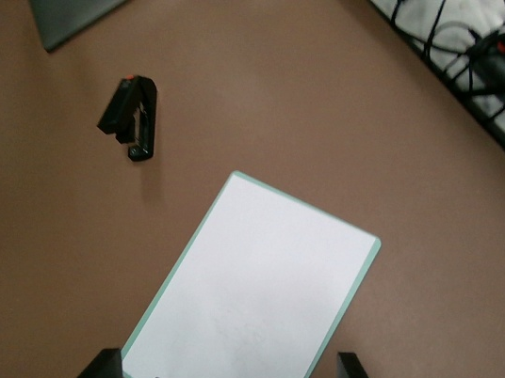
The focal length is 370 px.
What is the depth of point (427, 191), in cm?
43.6
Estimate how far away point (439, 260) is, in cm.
40.9
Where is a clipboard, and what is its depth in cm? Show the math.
Position in the image: (228, 342)
Edge pixels: (170, 274), (318, 357)
Apparent size = sqrt((318 - 170)^2 + (357 - 274)^2) = 170 px
Physical size ≈ 21.9 cm
Distance = focal length * physical size / apparent size = 370 * 21.9 / 170 = 47.7 cm
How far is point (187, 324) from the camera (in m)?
0.463
